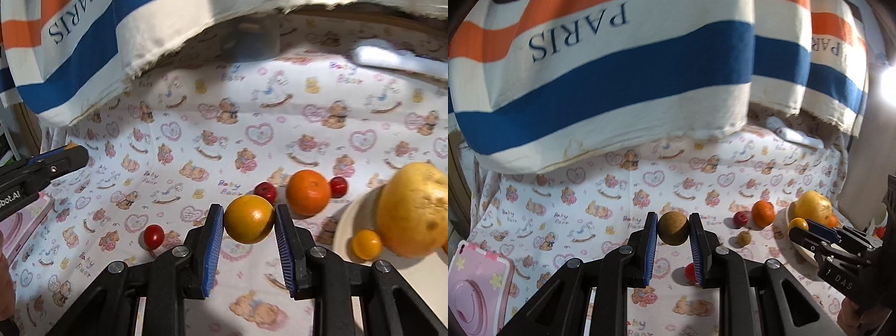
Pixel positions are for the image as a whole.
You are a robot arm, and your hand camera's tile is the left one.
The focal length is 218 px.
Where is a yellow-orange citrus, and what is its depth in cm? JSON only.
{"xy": [249, 224], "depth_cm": 10.9}
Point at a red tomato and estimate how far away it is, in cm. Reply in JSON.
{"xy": [154, 236], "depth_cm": 19.8}
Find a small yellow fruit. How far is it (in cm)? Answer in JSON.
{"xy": [366, 244], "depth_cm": 15.5}
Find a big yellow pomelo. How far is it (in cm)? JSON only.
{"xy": [419, 209], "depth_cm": 12.6}
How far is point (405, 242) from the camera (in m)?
0.132
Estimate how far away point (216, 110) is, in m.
0.268
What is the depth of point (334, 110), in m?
0.231
